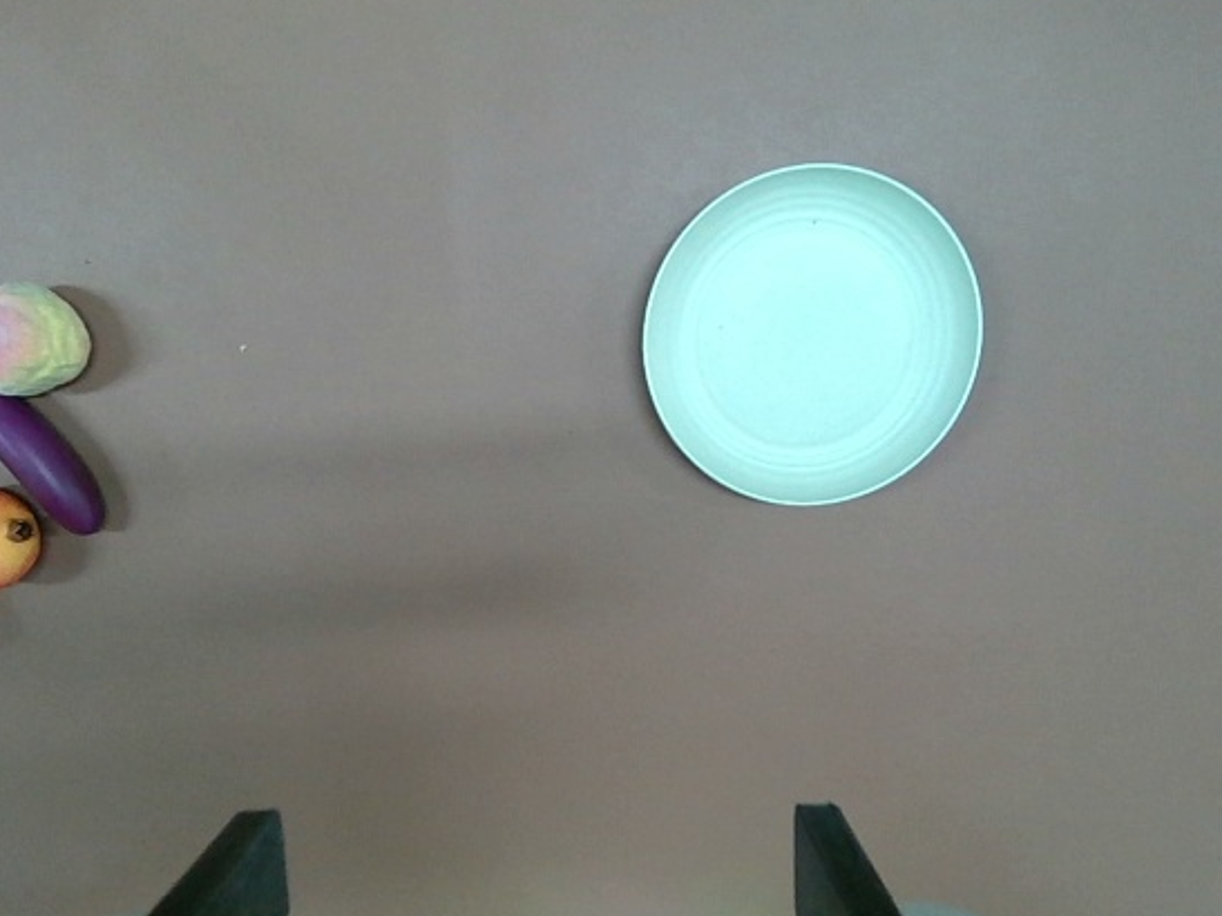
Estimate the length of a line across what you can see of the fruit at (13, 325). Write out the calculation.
True span ≈ 7.3 cm
Opposite edges: (1, 287), (37, 395)
Span in the image = √((37 - 1)² + (395 - 287)²) = 114 px
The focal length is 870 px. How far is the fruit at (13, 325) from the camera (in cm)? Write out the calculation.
Distance = focal length × true span / span in the image = 870 × 7.3 / 114 = 55.7 cm
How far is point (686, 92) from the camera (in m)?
0.567
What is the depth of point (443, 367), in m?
0.616
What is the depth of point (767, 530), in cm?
63.3
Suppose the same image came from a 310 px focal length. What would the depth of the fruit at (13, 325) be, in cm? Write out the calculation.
Distance = focal length × true span / span in the image = 310 × 7.3 / 114 = 19.9 cm
